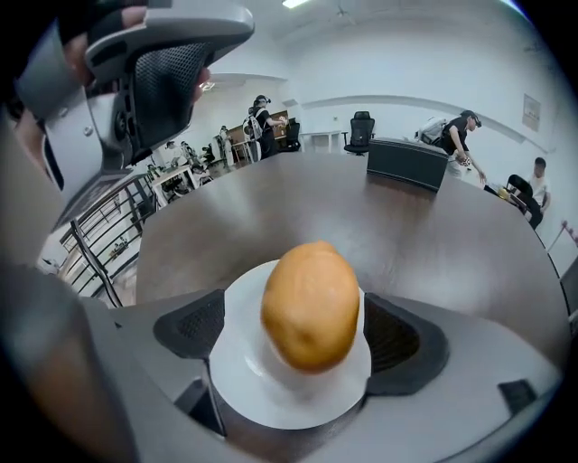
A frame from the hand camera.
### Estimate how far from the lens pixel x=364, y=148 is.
That's 99.9 in.

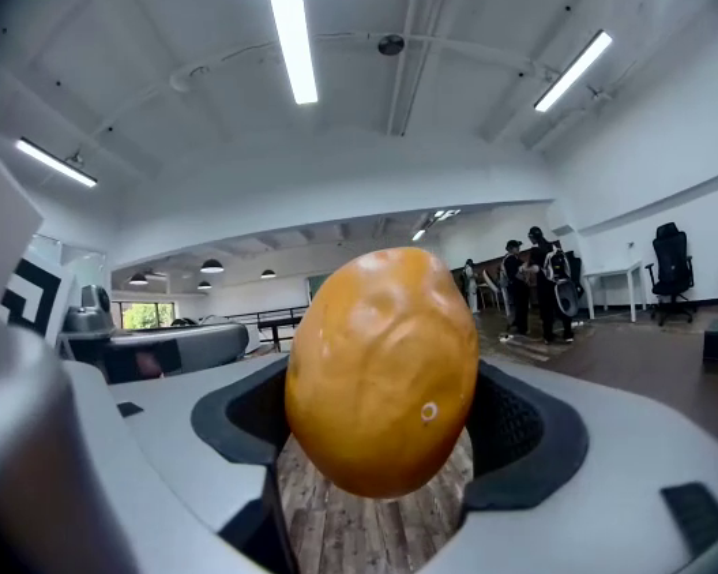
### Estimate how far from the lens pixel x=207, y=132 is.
That's 93.0 in.

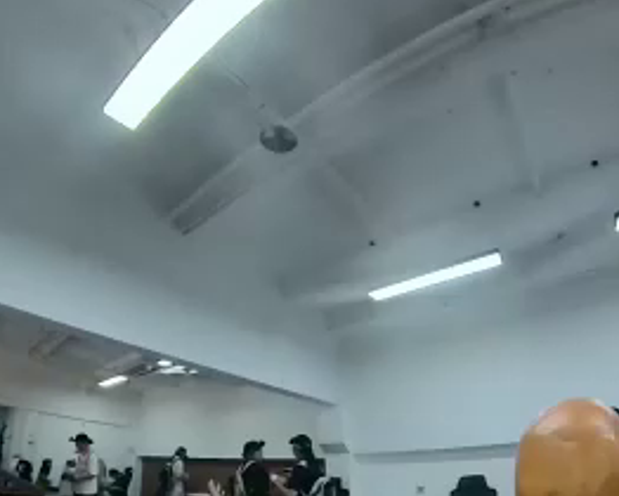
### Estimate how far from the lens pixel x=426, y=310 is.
That's 201.6 in.

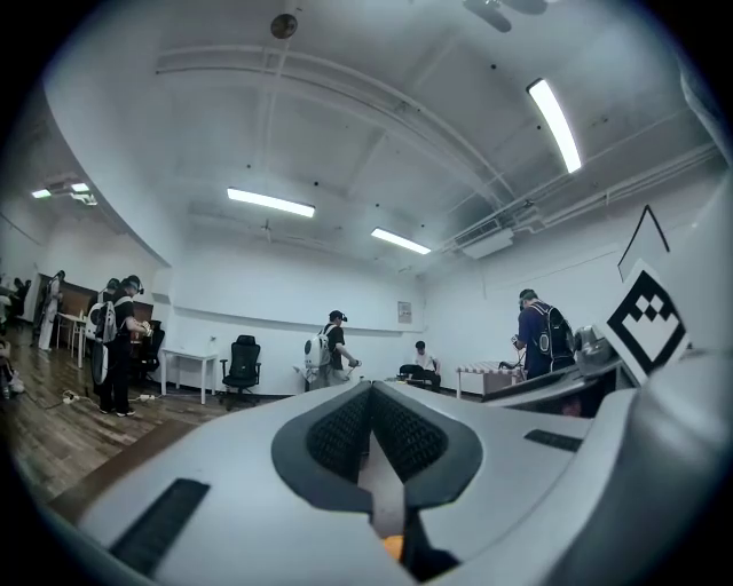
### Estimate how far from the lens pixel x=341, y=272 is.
That's 175.5 in.

